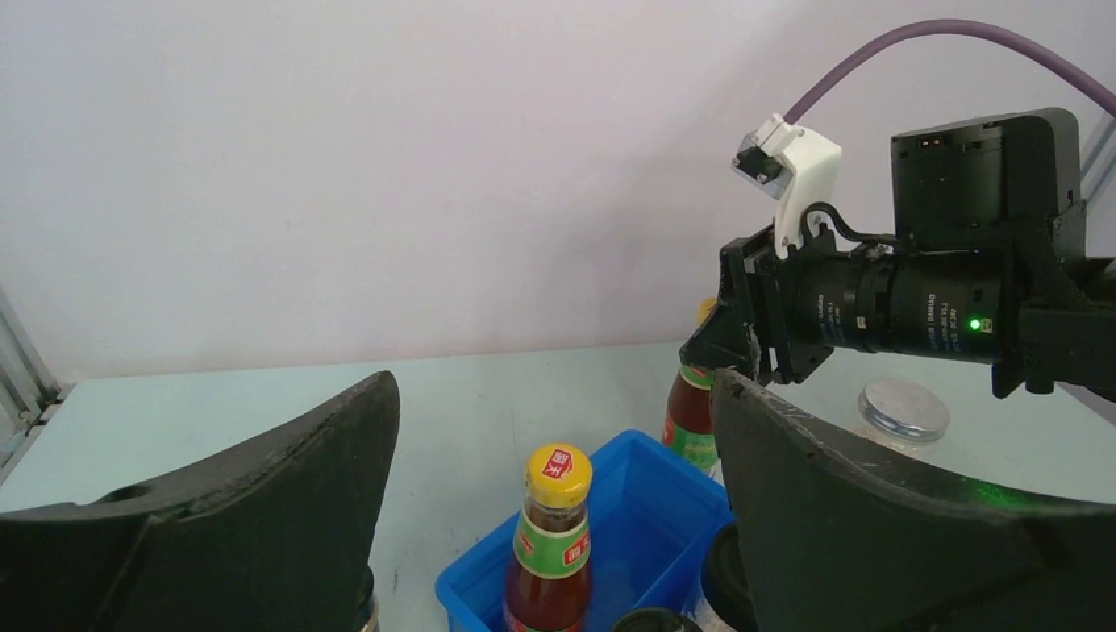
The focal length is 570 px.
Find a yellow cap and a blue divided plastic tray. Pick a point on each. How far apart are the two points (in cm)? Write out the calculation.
Yellow cap: pixel (559, 468), depth ≈ 27.4 cm
Blue divided plastic tray: pixel (661, 512), depth ≈ 45.6 cm
Gap across the image ≈ 11.8 cm
Depth gap = 45.6 - 27.4 = 18.2 cm
Straight-line distance = sqrt(gap across the image^2 + depth gap^2) = sqrt(11.8^2 + 18.2^2) = 21.7 cm
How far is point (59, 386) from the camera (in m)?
0.580
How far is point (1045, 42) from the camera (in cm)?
59.2
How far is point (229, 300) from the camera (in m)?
0.568
